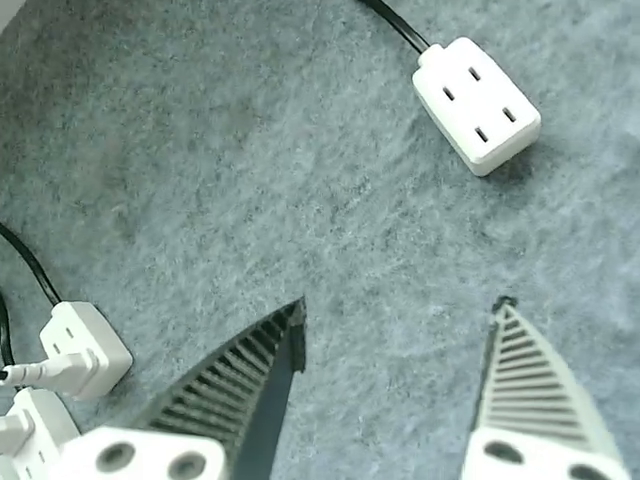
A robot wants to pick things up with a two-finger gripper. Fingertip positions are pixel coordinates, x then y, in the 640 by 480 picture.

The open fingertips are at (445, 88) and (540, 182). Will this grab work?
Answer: No

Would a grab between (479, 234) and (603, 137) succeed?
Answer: No

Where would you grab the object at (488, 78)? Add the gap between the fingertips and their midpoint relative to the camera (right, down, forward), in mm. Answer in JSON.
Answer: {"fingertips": [[415, 143], [525, 66]], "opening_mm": 52, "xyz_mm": [63, -56, 191]}

